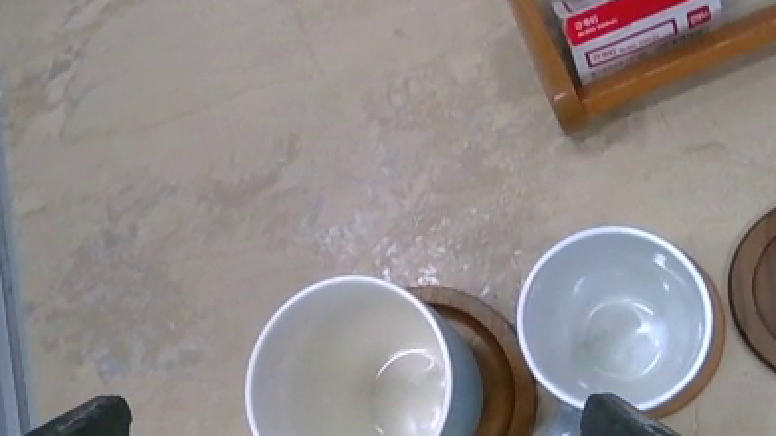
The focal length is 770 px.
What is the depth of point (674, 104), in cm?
38.0
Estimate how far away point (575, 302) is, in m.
0.329
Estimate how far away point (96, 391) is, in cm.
45.6
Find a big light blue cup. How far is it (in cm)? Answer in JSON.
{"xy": [361, 379], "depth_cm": 37.3}
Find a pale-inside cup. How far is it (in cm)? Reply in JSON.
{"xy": [616, 304], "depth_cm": 35.4}
